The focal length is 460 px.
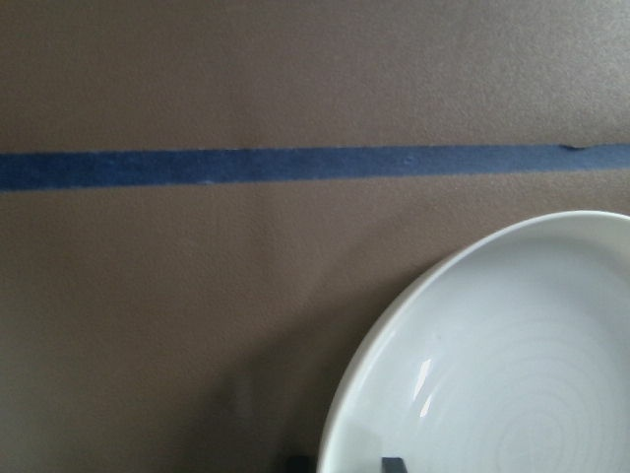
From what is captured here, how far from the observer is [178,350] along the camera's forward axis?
0.14 metres

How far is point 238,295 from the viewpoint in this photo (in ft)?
0.47

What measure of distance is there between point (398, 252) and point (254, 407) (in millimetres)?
70

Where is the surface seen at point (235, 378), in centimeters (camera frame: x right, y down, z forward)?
(-2.5, 4.2, 14.6)

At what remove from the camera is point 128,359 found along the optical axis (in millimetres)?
135

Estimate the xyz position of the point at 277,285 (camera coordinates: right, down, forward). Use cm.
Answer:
(-1.2, 1.3, 14.8)

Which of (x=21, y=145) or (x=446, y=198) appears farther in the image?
(x=446, y=198)

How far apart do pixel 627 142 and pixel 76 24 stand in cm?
19.9

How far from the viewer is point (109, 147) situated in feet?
0.42

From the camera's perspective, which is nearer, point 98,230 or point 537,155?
point 98,230

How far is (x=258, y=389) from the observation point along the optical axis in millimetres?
148

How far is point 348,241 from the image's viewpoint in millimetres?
154

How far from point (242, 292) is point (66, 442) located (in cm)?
6.6

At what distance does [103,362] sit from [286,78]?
0.10 m

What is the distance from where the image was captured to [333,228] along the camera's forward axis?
0.497 feet

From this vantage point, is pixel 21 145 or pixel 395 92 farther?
pixel 395 92

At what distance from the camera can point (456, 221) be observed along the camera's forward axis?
0.17m

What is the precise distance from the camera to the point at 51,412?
0.13 metres

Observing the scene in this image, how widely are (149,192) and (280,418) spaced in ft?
0.27

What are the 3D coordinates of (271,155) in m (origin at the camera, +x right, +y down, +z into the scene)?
(-0.013, -0.028, 0.144)

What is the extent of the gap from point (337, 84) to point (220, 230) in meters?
0.06
